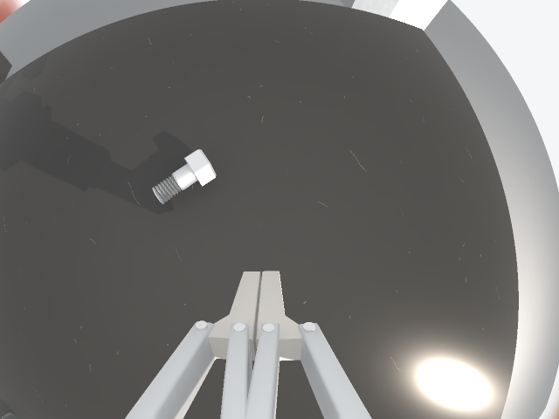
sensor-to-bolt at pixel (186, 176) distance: 15.9 centimetres
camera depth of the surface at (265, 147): 19.4 centimetres
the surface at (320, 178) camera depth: 19.6 centimetres
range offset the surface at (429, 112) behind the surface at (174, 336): 9.4 centimetres
